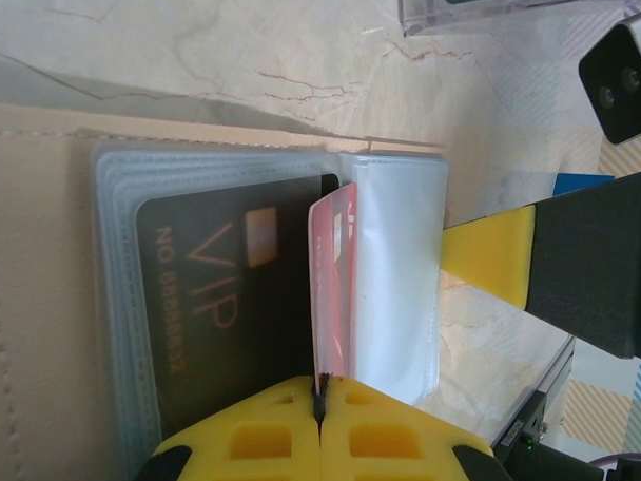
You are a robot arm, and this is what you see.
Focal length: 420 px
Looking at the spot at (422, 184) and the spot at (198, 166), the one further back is the spot at (422, 184).
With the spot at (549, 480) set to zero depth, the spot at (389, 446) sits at -9.3 in.
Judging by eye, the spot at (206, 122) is 3.3 in from the camera.
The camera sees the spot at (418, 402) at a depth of 7.0 in.
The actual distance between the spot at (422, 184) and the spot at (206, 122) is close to 3.5 in.
